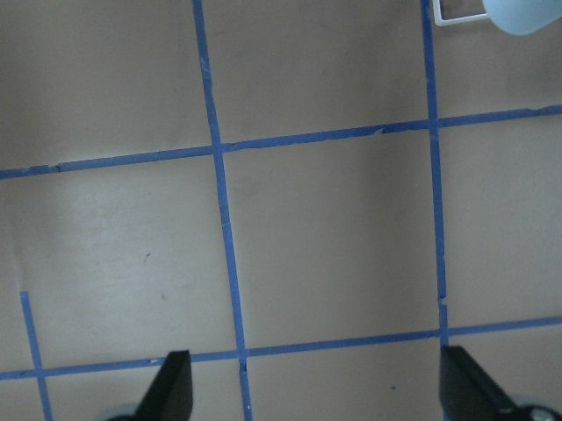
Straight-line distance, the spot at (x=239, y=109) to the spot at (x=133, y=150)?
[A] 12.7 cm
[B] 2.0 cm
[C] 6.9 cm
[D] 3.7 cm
[A] 12.7 cm
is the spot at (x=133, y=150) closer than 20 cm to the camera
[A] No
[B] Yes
[A] No
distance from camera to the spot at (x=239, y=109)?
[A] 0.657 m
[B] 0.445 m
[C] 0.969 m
[B] 0.445 m
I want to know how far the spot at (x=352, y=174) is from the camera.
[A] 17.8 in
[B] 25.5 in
[A] 17.8 in
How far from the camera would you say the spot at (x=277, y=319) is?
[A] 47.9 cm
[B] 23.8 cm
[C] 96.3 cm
[A] 47.9 cm
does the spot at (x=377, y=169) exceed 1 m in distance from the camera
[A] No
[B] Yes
[A] No
